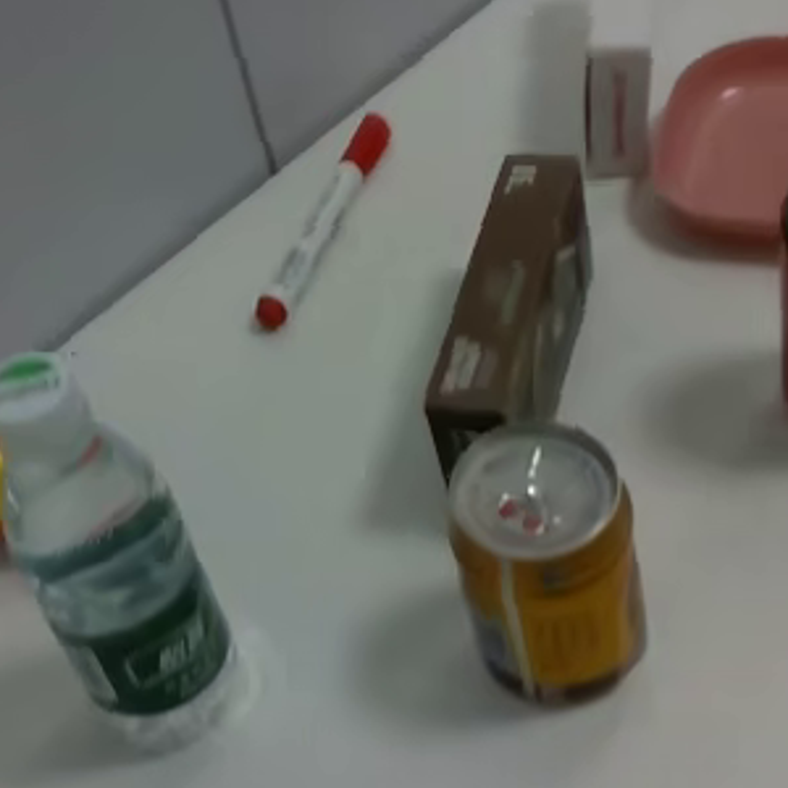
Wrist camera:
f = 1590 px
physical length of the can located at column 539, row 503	9 centimetres
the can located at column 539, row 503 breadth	5 centimetres
